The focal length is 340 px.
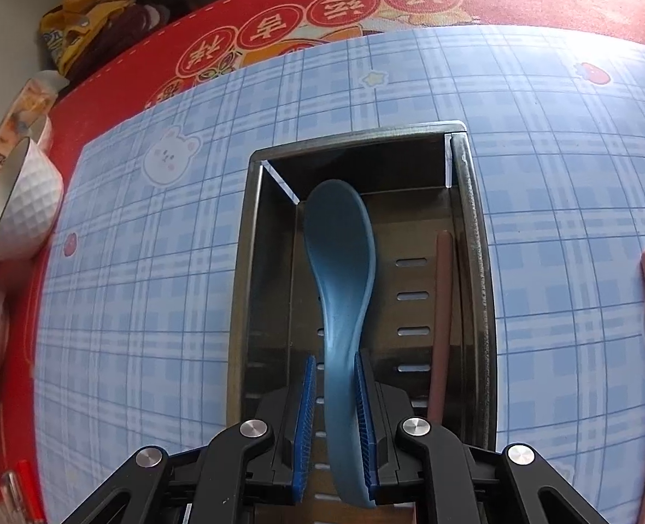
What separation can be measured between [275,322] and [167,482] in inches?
3.61

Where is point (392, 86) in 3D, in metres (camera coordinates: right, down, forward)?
(0.043, -0.112, 0.190)

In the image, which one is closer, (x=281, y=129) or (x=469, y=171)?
(x=469, y=171)

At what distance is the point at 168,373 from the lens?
0.175 metres

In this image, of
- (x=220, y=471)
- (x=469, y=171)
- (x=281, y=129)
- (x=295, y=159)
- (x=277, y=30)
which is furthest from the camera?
(x=277, y=30)

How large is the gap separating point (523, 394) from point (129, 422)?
0.735 ft

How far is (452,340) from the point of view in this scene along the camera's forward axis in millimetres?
131

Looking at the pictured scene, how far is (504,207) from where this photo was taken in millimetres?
145

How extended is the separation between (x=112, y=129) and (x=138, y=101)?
41mm

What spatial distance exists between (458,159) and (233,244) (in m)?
0.126

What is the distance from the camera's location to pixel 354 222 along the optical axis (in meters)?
0.140

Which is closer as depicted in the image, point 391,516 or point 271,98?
point 391,516

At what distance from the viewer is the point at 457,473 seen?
0.187 ft

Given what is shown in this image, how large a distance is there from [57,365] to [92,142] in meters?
0.245

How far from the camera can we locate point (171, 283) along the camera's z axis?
19.4cm

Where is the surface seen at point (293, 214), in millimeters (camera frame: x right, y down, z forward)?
(-15, -25, 176)

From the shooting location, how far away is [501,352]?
4.96 inches

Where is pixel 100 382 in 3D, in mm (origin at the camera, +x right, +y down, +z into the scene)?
(-159, 83, 192)

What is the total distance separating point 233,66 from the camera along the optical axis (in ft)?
0.829

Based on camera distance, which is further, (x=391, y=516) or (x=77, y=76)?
(x=77, y=76)

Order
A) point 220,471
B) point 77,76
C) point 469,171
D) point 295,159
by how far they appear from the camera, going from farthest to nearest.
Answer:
point 77,76
point 295,159
point 469,171
point 220,471

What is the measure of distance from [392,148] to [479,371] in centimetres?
9.3

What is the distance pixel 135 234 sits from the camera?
0.221 meters
